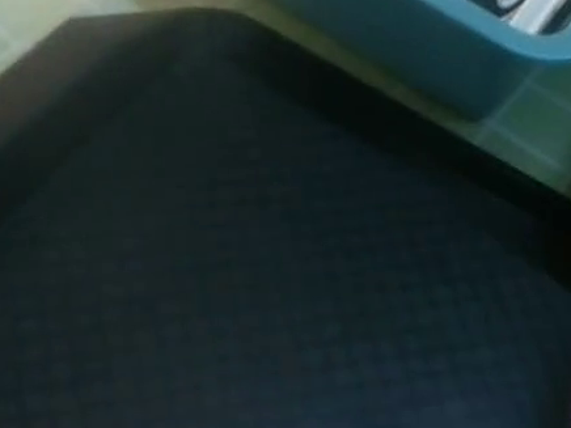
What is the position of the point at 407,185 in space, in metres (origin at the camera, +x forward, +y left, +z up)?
(0.556, -0.056, 0.013)

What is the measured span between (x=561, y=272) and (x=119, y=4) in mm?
258

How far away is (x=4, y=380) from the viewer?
48.7cm

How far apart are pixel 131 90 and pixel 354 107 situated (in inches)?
4.04

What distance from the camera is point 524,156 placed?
1.880ft

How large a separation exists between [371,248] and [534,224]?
0.078 meters

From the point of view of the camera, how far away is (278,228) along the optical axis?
0.535 metres

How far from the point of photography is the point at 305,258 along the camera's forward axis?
52.6cm

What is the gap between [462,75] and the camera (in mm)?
536

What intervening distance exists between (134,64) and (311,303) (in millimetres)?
147

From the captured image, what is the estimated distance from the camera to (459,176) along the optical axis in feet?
1.828

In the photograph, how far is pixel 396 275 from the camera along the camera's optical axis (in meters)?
0.524

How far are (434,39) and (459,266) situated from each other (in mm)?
102

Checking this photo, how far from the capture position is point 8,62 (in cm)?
58.4

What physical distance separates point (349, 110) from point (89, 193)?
123 mm

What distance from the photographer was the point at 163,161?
55.7cm

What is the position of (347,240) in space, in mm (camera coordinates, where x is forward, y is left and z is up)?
(534, -27, -12)

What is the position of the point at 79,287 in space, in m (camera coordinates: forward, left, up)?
(0.514, 0.082, -0.029)
